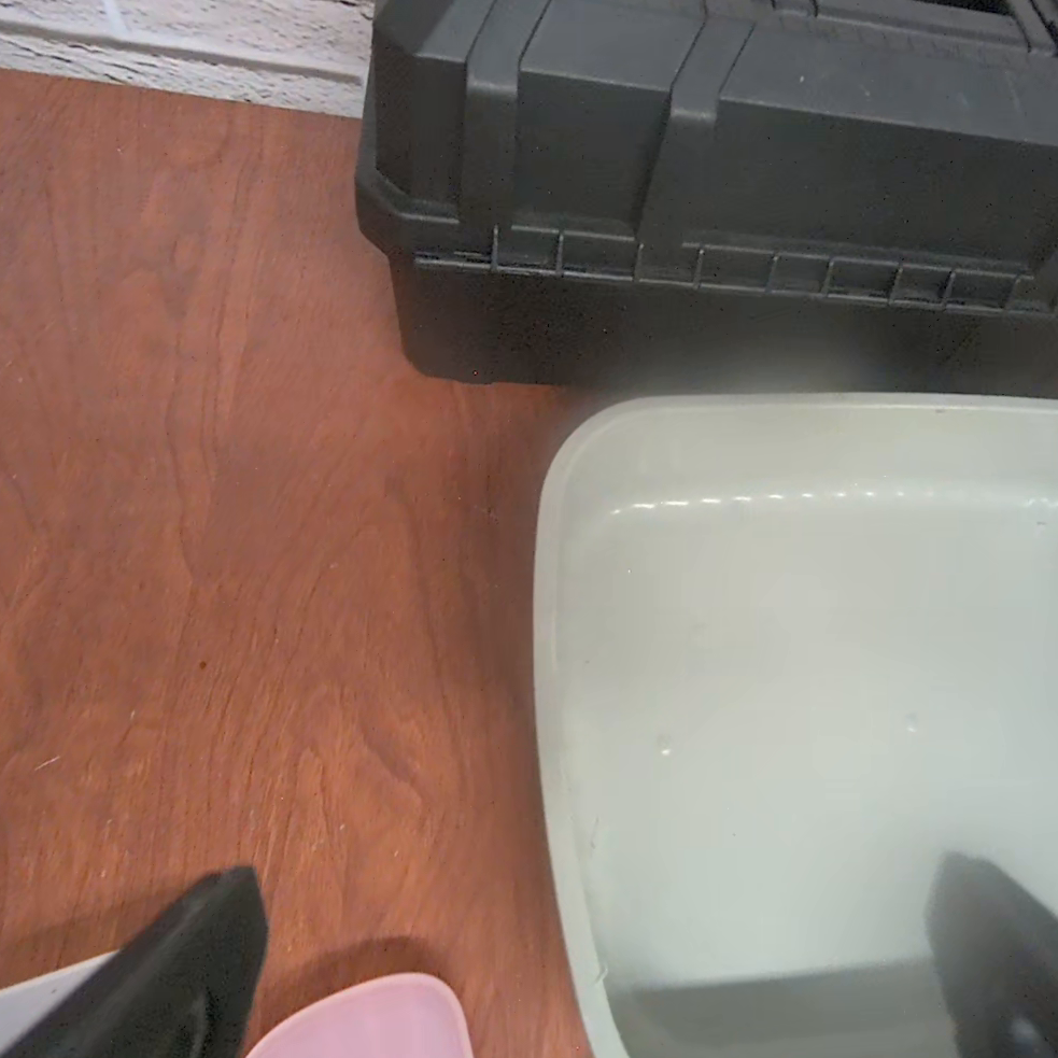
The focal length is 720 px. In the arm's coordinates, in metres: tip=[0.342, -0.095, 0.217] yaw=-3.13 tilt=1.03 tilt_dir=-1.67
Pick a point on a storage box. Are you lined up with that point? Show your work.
Storage box: pixel (816, 117)
Going straight down, the gripper lands at: (505, 935)
Offset right in the picture ≈ 0.086 m
Offset up in the picture ≈ 0.235 m
Picture right, in the arm's axes = (cos(yaw), sin(yaw)) = (cos(-3.13), sin(-3.13)) = (-1.000, -0.012)
Picture up, in the arm's axes = (-sin(yaw), cos(yaw)) = (0.012, -1.000)
Move = offset right × picture right + offset up × picture up = 0.086 × (-1.000, -0.012) + 0.235 × (0.012, -1.000) = (-0.083, -0.236) m
New position = tip + move = (0.342, -0.095) + (-0.083, -0.236) = (0.259, -0.331) m
Length of the move = √((-0.083)² + (-0.236)²) = 0.250 m
Lined up (within 0.02 m)? 0.250 ≥ 0.02, so no
